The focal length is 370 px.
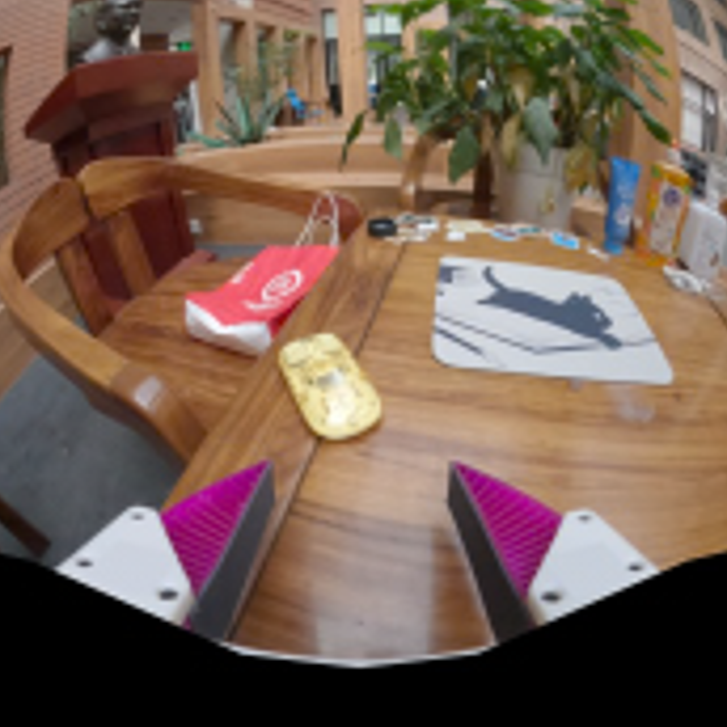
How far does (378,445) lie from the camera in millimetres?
253

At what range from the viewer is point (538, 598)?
0.219ft

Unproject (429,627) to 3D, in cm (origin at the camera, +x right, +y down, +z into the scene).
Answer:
(3.5, 14.2, 15.6)

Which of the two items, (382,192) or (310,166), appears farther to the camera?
(310,166)

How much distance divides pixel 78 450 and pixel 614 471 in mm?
1271

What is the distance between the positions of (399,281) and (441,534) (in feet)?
0.968

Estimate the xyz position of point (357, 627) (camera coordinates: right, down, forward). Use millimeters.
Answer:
(-3, 141, 158)

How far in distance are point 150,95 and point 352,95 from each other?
3.573 meters

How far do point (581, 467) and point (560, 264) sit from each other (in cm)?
33.0

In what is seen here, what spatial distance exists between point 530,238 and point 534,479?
1.396ft

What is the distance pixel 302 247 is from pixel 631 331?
2.047 feet

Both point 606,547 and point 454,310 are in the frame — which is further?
point 454,310

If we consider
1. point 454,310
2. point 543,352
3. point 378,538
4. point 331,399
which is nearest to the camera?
point 378,538

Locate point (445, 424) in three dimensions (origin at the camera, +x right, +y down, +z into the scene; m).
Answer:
(0.060, 0.045, 0.264)

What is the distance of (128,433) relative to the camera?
0.939 metres

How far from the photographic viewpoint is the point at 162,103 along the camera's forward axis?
1.064m

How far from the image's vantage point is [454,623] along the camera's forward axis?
0.156 m

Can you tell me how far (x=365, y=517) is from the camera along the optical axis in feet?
0.695

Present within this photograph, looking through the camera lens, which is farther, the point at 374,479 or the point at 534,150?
the point at 534,150

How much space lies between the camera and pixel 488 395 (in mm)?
283

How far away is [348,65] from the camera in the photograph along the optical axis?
3380 mm

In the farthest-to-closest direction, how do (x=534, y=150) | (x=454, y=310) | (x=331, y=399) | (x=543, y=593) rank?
(x=534, y=150)
(x=454, y=310)
(x=331, y=399)
(x=543, y=593)

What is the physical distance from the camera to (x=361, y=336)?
0.341 m
